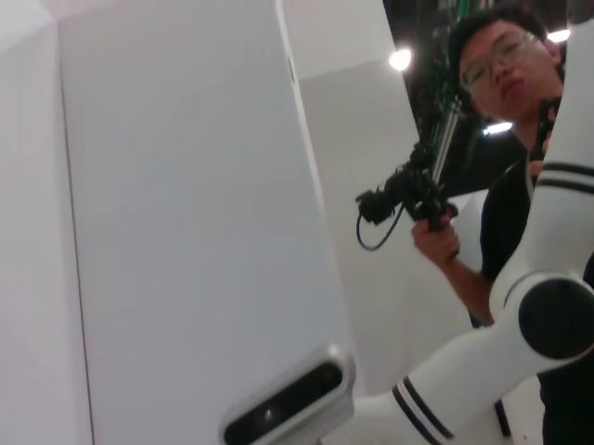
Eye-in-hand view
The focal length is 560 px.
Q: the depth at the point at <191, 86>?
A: 92.1 centimeters
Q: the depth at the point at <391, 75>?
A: 201.4 centimeters
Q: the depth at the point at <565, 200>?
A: 50.5 centimeters
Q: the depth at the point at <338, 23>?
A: 209.7 centimeters
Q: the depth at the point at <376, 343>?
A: 178.7 centimeters
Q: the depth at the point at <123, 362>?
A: 84.3 centimeters
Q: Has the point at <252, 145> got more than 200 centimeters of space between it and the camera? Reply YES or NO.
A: NO
